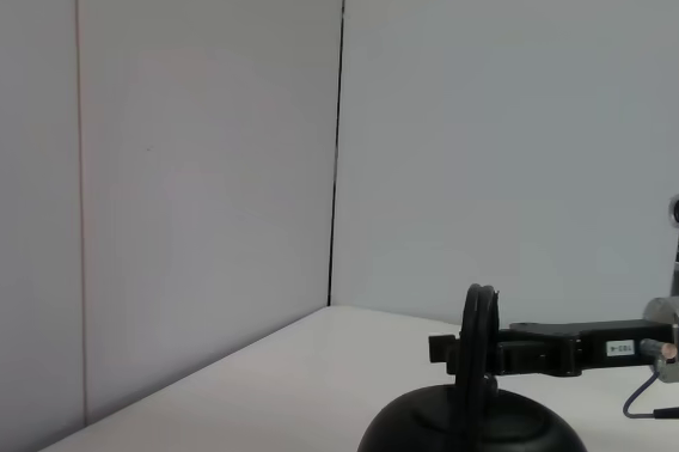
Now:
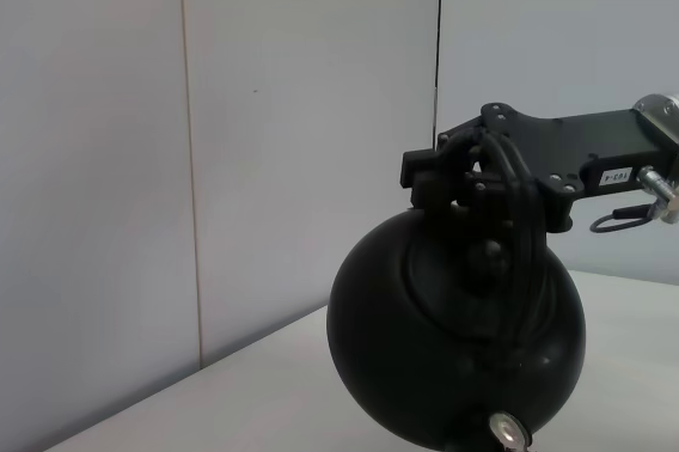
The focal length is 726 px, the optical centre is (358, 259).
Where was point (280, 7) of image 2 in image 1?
[181, 64]
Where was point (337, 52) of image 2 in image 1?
[239, 108]
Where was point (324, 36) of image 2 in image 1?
[226, 93]
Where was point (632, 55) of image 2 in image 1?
[519, 124]
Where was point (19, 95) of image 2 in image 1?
out of view
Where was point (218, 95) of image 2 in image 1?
[114, 148]
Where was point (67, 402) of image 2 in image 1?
out of view
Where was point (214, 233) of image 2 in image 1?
[105, 286]
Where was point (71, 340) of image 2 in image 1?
out of view
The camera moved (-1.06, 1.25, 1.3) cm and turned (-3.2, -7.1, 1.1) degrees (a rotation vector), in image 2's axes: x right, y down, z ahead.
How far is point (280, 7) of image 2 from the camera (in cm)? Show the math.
Same point in image 1: (181, 64)
Lens distortion: small
Without the rotation = (181, 64) rotated by (3.2, 7.1, -1.1) degrees = (268, 27)
Shift in y = 27 - 7 = 20 px
Pixels from centre = 27 - 259 = -232 px
Depth = (focal length * move down - pixels from centre * move ahead) / shift = (726 * 1.25 - (-232) * 1.3) / 20 = (907.5 - (-301.6)) / 20 = 1209.1 / 20 = 60.5 cm
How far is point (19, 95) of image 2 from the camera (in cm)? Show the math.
Same point in image 1: out of view, so can't triangulate
Depth ≈ 43.1 cm
